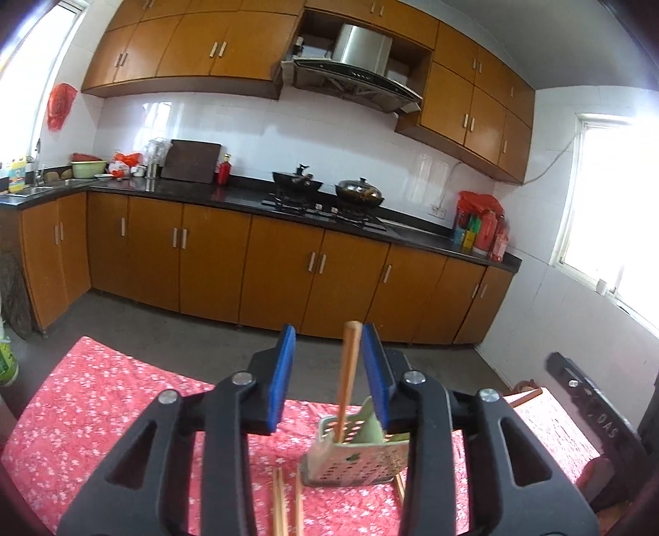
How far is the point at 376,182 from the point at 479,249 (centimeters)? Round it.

98 cm

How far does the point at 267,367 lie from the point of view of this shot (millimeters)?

89 mm

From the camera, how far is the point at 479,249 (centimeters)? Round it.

175 cm

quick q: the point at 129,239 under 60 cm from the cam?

no

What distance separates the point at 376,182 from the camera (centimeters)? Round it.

181 cm

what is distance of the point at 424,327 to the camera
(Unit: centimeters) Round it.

165 cm

